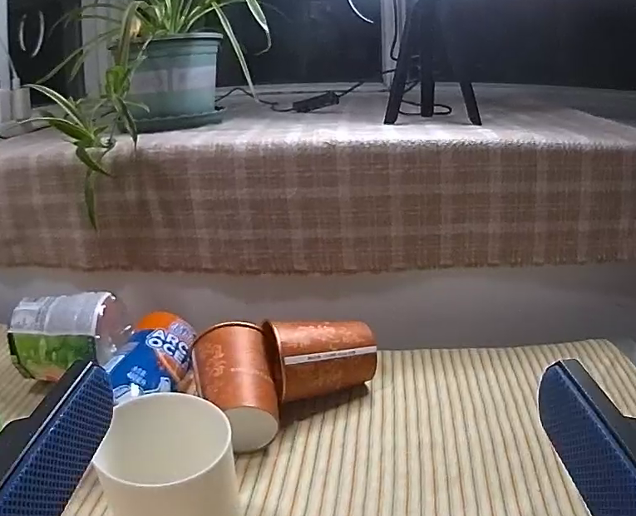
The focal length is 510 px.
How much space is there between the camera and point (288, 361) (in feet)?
1.239

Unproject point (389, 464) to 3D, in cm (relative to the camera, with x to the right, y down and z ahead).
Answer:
(5.0, 14.7, 34.1)

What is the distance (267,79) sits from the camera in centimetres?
122.7

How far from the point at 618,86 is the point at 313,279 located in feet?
3.685

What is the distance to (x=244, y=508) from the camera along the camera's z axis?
0.999 ft

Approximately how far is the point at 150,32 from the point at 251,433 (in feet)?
1.454

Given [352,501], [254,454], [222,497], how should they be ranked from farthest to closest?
[254,454]
[352,501]
[222,497]

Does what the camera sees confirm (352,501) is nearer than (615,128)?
Yes

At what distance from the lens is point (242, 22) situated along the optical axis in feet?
3.829

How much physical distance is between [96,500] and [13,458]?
284 millimetres

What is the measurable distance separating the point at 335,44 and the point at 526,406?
3.390ft

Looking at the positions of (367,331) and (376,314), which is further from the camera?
(376,314)

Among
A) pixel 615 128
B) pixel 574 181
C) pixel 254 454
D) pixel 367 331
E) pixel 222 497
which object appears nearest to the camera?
pixel 222 497

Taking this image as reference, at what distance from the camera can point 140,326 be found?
0.411 meters

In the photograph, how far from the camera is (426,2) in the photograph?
506 millimetres

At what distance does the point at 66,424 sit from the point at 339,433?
0.314m

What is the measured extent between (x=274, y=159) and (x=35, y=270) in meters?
0.321

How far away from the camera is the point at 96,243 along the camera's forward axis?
517mm

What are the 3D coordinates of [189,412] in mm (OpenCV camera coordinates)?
(-70, 85, 265)

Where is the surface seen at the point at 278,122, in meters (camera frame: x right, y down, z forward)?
(-0.047, -0.159, 0.587)

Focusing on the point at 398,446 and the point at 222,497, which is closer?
the point at 222,497

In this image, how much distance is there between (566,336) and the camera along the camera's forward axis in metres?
0.518

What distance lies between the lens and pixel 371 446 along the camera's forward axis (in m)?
0.360
